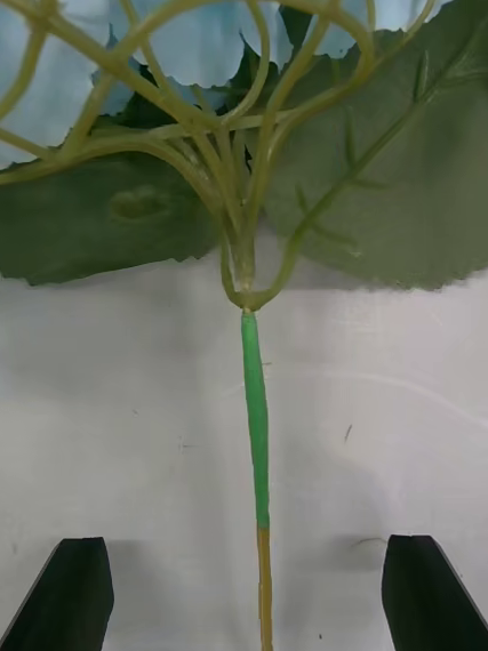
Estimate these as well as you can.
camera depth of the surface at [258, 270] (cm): 11.1
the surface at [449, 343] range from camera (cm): 11.1
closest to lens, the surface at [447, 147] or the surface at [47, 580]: surface at [47, 580]
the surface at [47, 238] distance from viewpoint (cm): 10.8
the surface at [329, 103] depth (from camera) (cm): 10.7
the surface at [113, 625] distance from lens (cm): 10.3
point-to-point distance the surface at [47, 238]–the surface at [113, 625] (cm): 9.3
